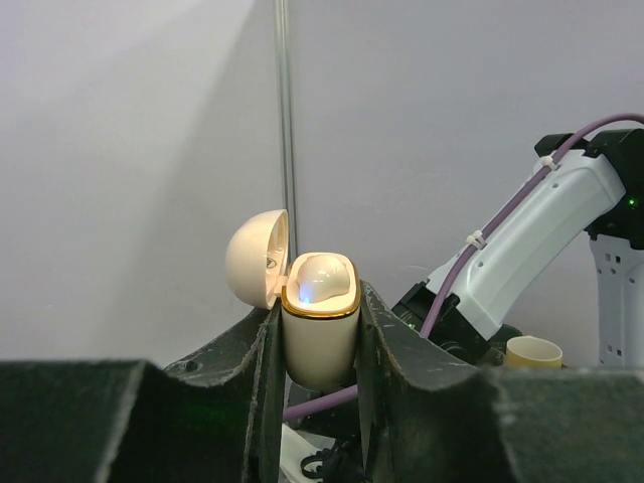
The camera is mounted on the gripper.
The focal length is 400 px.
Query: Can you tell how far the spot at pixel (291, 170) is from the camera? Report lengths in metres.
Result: 1.046 m.
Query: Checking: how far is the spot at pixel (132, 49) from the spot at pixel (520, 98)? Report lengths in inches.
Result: 27.9 in.
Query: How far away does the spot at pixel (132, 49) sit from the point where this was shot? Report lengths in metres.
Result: 0.691 m.
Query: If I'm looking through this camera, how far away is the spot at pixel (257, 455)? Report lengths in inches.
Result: 2.7 in.
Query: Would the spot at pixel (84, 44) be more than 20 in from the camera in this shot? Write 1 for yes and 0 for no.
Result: 1
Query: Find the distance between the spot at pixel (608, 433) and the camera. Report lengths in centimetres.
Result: 3.1 cm.
